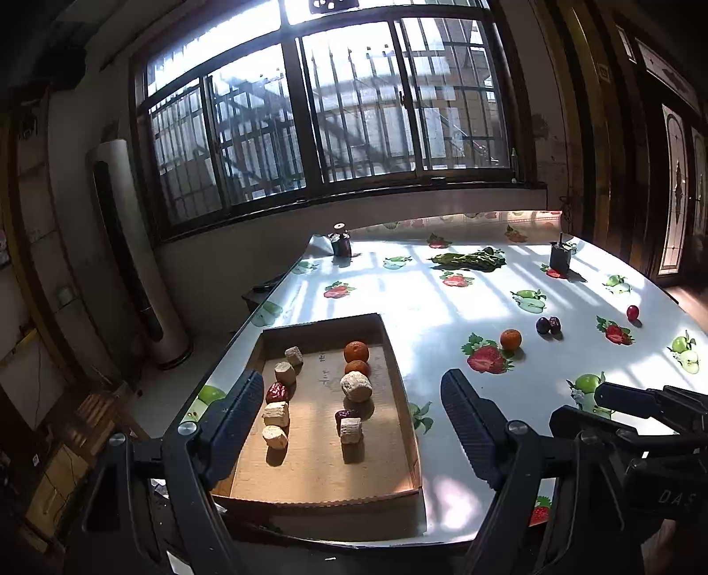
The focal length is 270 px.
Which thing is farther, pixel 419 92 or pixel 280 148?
pixel 280 148

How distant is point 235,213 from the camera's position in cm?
161.9

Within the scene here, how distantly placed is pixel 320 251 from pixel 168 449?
813mm

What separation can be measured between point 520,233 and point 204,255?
178.8 centimetres

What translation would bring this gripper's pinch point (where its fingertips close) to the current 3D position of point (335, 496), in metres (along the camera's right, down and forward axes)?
(-0.017, 0.156, 0.081)

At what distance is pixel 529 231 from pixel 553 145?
975 millimetres

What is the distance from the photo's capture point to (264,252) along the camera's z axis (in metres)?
1.592

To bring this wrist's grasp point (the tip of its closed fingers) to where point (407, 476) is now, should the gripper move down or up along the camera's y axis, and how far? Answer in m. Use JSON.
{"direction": "down", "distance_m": 0.139}

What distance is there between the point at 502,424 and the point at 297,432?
0.270 metres

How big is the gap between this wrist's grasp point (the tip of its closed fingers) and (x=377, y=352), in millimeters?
279

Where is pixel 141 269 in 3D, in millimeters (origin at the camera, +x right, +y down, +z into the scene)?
(-1423, -191, 1420)

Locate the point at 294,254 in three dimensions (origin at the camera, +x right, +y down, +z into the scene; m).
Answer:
(-0.344, -0.256, 1.584)

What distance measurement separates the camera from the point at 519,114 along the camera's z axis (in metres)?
1.050

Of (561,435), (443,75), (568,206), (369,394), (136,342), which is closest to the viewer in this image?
(561,435)

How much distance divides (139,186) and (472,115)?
2.358 metres

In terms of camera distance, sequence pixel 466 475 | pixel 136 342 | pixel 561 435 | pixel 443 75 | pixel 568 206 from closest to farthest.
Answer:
pixel 561 435 → pixel 466 475 → pixel 443 75 → pixel 568 206 → pixel 136 342

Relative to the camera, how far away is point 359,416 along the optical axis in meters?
0.299

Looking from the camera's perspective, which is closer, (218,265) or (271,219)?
(271,219)

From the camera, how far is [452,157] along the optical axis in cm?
134.6

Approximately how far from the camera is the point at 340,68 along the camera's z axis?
3.861ft

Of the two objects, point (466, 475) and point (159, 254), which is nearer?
point (466, 475)

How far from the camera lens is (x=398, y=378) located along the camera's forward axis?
306mm

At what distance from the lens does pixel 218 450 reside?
7.1 cm

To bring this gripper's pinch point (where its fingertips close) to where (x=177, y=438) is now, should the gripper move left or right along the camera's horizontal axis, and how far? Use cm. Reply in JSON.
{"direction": "left", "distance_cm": 5.7}

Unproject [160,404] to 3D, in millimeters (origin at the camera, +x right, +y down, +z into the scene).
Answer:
(-1243, 688, 1337)

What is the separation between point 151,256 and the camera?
1546 mm

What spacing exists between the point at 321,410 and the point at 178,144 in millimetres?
2064
